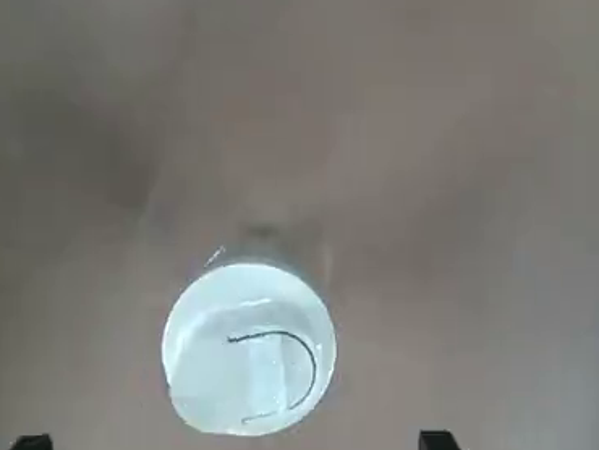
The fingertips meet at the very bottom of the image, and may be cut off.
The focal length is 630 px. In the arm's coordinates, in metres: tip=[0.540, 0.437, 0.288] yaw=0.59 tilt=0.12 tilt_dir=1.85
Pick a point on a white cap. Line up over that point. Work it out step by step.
White cap: at (245, 365)
Going straight down, the gripper lands at: (244, 407)
Gap right in the image ≈ 0.000 m
Gap up in the image ≈ 0.012 m
Image right, in the arm's axes = (cos(yaw), sin(yaw)) = (cos(0.59), sin(0.59)) = (0.831, 0.556)
Image up, in the arm's axes = (-sin(yaw), cos(yaw)) = (-0.556, 0.831)
Move = gap right × image right + gap up × image up = 0.000 × (0.831, 0.556) + 0.012 × (-0.556, 0.831) = (-0.007, 0.010) m
Target = tip + move = (0.540, 0.437) + (-0.007, 0.010) = (0.533, 0.447) m
Distance to move = √((-0.007)² + 0.010²) = 0.012 m
Lined up before moving (within 0.02 m)? 0.012 < 0.02, so yes
